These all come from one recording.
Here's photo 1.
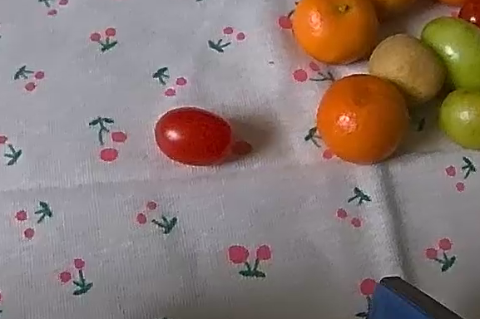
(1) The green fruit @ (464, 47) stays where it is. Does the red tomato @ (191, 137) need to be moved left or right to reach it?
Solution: right
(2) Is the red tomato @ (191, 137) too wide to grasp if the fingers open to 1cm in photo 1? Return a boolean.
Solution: True
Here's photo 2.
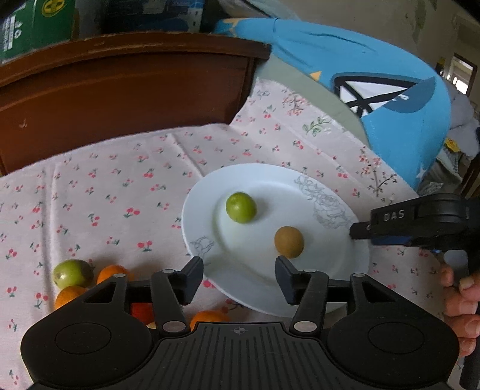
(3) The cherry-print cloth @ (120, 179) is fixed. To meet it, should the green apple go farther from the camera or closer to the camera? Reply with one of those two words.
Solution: farther
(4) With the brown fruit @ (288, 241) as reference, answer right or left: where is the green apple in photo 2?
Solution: left
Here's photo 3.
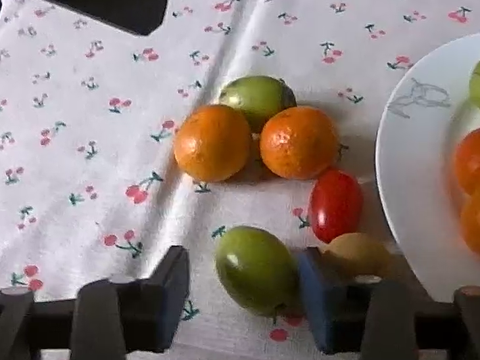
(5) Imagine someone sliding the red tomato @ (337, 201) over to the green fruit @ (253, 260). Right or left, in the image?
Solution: left
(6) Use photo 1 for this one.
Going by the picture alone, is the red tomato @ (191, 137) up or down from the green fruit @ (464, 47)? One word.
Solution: down
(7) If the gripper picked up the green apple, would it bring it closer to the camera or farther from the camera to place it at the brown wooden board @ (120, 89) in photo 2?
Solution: farther
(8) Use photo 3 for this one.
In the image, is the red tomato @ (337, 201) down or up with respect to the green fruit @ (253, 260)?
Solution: up
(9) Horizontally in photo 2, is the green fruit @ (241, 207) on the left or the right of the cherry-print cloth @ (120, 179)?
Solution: right
